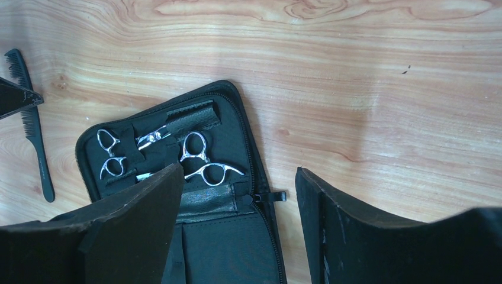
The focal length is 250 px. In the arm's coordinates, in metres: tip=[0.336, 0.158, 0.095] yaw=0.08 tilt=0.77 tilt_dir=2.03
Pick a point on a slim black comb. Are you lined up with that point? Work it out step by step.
Slim black comb: pixel (30, 118)
Where the gripper would land if it went straight down: (273, 146)
Gap right in the picture ≈ -0.335 m
Gap up in the picture ≈ 0.018 m
Picture right, in the arm's axes = (cos(yaw), sin(yaw)) = (cos(0.08), sin(0.08)) = (0.997, 0.080)
Picture up, in the arm's axes = (-sin(yaw), cos(yaw)) = (-0.080, 0.997)
Move = gap right × picture right + gap up × picture up = -0.335 × (0.997, 0.080) + 0.018 × (-0.080, 0.997) = (-0.335, -0.009) m
Target = tip + move = (0.336, 0.158) + (-0.335, -0.009) = (0.001, 0.149) m
Length of the move = √((-0.335)² + (-0.009)²) = 0.335 m
Lined up (within 0.02 m)? 0.335 ≥ 0.02, so no
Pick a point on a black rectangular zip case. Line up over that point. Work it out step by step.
Black rectangular zip case: pixel (225, 245)
Where the gripper would land if it went straight down: (273, 146)
Gap right in the picture ≈ -0.043 m
Gap up in the picture ≈ -0.097 m
Picture right, in the arm's axes = (cos(yaw), sin(yaw)) = (cos(0.08), sin(0.08)) = (0.997, 0.080)
Picture up, in the arm's axes = (-sin(yaw), cos(yaw)) = (-0.080, 0.997)
Move = gap right × picture right + gap up × picture up = -0.043 × (0.997, 0.080) + (-0.097) × (-0.080, 0.997) = (-0.035, -0.100) m
Target = tip + move = (0.336, 0.158) + (-0.035, -0.100) = (0.301, 0.058) m
Length of the move = √((-0.035)² + (-0.100)²) = 0.106 m
Lined up to begin with (within 0.02 m)? 0.106 ≥ 0.02, so no
